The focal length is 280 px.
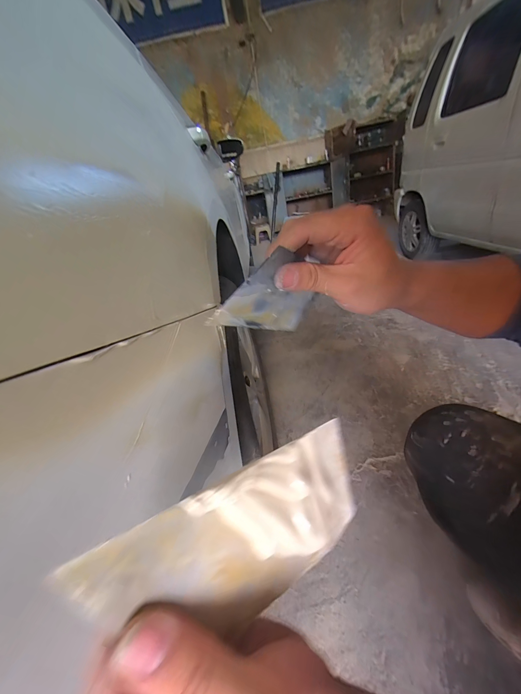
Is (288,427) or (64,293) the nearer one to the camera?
(64,293)

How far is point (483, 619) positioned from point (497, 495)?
39.2cm

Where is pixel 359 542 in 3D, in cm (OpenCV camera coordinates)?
(24.0, 47.8, 67.4)

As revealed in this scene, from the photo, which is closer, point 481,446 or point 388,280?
point 388,280

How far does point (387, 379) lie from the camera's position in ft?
4.042

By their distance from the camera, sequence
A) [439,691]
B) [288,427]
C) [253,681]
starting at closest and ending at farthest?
[253,681] → [439,691] → [288,427]

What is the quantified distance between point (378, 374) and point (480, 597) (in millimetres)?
836

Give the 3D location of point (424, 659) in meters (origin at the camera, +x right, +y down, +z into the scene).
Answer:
(0.303, 0.576, 0.510)

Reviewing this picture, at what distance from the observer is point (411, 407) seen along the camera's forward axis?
110.3cm

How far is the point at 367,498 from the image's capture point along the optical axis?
776 mm

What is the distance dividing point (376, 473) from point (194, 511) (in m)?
0.875

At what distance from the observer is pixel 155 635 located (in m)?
0.103

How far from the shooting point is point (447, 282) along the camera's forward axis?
29.3cm

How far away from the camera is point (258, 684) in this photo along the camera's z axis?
10.4cm

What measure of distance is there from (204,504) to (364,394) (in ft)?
3.923

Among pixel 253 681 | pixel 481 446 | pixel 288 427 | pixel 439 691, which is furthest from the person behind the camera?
pixel 288 427

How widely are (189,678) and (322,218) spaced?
0.803ft

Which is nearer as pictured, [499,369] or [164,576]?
[164,576]

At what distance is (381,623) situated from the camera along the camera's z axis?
554 mm

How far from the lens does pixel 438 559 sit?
61.7cm

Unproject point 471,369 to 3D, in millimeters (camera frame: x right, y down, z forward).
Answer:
(894, 95, 1172)

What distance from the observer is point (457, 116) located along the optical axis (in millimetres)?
1810

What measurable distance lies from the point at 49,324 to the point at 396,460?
0.984 m
